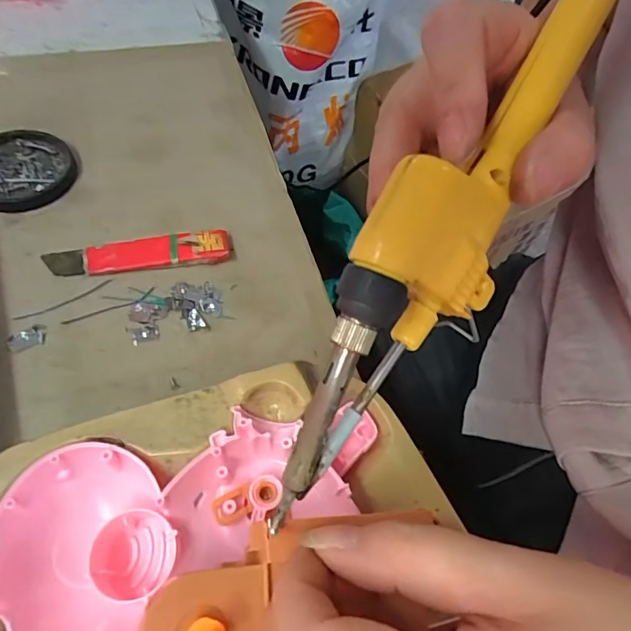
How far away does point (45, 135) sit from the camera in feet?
1.089

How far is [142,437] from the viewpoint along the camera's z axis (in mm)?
187

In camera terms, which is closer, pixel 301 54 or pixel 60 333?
pixel 60 333

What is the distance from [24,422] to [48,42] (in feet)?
1.137

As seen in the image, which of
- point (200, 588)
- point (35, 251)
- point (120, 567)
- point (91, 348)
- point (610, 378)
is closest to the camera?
point (200, 588)

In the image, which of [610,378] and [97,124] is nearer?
[610,378]

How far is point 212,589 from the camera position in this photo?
0.453 feet

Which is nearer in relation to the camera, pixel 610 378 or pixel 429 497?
pixel 429 497

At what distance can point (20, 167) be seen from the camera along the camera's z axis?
317 mm

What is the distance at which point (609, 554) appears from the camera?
0.224 metres

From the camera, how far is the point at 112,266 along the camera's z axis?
0.283m

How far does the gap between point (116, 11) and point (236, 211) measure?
0.917 ft

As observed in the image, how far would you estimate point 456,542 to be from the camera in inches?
4.94

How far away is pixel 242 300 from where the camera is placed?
0.934 feet

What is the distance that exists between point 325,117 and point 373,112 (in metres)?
0.077

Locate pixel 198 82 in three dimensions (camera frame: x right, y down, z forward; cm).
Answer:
(-9.3, -18.6, 38.4)

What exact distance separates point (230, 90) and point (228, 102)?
13mm

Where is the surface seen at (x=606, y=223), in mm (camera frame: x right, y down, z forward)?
(115, -36, 190)

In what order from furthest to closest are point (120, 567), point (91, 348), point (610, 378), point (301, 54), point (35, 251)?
point (301, 54) → point (35, 251) → point (91, 348) → point (610, 378) → point (120, 567)

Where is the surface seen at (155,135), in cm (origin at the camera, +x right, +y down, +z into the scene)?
(-11.9, -13.4, 35.9)

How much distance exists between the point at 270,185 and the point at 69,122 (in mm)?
156

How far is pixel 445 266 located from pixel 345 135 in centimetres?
75.9

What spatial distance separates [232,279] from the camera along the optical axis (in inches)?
11.47
